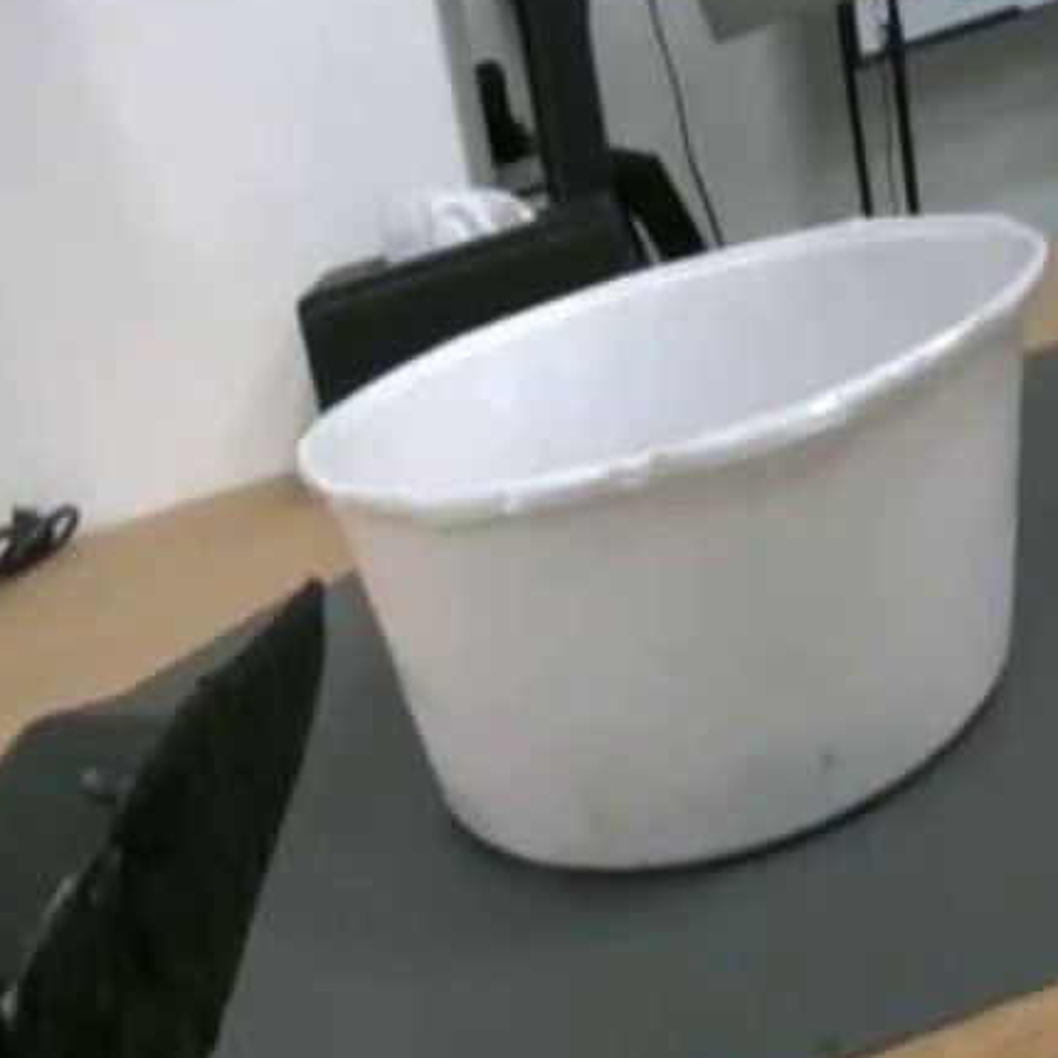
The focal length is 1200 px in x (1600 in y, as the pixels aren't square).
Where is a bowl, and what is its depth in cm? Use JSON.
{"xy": [689, 536], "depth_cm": 28.1}
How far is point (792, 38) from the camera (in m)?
2.94
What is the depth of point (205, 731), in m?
0.10
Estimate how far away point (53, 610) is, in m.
0.70
